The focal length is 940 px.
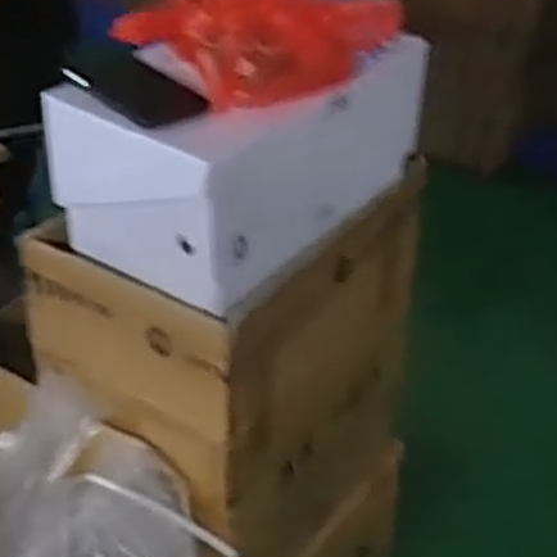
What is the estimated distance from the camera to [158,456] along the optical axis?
97.9cm

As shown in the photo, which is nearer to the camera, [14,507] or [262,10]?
[262,10]

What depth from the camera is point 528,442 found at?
6.907ft

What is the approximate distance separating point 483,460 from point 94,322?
1.415m

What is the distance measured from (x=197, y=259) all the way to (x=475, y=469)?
1.491 meters

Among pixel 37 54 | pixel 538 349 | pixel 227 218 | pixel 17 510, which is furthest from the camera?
pixel 538 349

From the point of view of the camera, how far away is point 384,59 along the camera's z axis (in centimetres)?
96.9

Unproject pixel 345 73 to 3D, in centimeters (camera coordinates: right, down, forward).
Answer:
(6.2, -19.3, 91.0)

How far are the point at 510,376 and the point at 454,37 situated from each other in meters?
0.819

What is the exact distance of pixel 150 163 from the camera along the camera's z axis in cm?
84.7

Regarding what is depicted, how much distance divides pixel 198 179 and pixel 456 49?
1.663 meters

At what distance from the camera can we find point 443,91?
2.413 meters

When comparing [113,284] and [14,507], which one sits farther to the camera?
[14,507]

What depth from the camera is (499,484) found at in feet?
7.080

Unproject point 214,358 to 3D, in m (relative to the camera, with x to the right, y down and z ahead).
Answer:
(-0.060, 0.076, 0.886)

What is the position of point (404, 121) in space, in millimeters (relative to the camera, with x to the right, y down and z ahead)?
(133, -167, 1031)

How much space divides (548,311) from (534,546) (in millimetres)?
519

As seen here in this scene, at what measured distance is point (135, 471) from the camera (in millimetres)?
977

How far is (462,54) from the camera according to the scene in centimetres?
234.4

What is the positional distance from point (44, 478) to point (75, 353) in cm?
15.2

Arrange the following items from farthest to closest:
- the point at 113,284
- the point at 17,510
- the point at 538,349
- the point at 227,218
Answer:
the point at 538,349, the point at 17,510, the point at 113,284, the point at 227,218

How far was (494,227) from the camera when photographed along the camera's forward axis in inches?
112.91

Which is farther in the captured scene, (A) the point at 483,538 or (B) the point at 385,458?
(A) the point at 483,538
